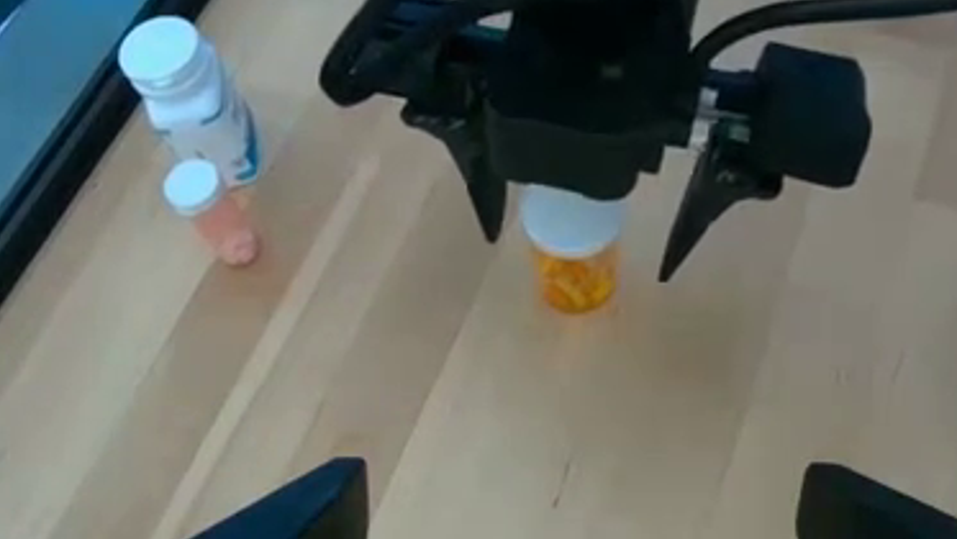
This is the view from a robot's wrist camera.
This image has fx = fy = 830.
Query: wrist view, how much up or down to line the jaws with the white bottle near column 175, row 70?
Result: 2.0 inches up
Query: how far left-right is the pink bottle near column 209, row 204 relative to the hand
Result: 6.0 inches left
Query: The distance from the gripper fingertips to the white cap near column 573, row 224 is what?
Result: ~10.0 inches
